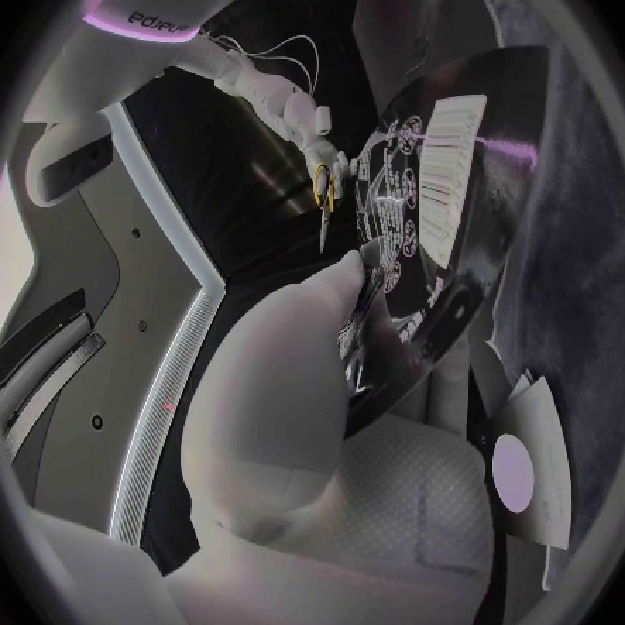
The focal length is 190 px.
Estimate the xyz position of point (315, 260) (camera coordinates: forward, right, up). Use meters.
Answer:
(1.363, 0.019, 0.303)

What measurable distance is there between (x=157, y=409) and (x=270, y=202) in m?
1.623

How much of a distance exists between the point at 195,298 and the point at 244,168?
3.429 feet

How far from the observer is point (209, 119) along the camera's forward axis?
3.520ft

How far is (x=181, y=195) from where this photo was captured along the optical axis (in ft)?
4.721

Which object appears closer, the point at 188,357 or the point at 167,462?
the point at 167,462

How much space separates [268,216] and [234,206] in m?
0.316

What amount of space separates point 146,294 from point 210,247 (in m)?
0.764

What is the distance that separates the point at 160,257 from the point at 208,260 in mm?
507

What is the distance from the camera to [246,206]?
4.914 feet

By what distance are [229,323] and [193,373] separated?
478mm

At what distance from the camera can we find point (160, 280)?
4.324ft

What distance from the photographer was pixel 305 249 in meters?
1.513

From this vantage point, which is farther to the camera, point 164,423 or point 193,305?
point 193,305

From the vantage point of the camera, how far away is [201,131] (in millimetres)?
1124

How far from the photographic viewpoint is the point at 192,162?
1265 millimetres

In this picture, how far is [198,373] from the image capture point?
143.8 centimetres

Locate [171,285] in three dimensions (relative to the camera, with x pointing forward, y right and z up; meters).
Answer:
(1.416, -1.235, 0.182)

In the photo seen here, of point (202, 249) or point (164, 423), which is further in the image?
point (202, 249)

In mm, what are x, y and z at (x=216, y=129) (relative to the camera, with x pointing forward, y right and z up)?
(1122, -751, 1129)

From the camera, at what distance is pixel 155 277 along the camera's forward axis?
4.209 ft
